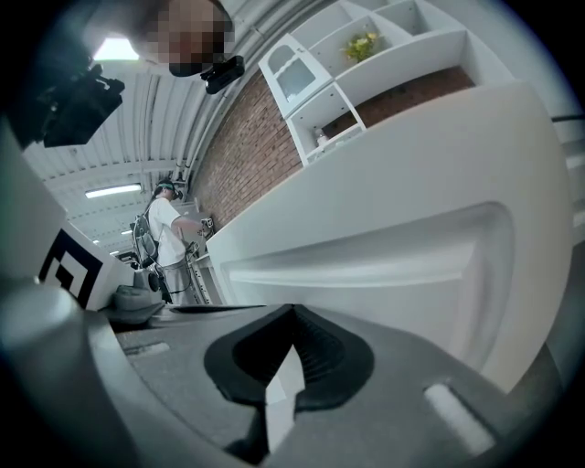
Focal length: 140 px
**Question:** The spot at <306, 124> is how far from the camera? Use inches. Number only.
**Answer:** 24.5

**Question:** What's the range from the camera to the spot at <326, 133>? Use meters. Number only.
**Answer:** 0.734

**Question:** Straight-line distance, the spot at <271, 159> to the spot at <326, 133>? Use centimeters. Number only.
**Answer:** 52.2

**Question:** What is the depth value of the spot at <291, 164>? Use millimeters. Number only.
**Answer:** 980

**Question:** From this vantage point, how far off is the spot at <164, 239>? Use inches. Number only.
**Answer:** 33.7

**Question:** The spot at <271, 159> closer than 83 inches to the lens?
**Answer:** Yes

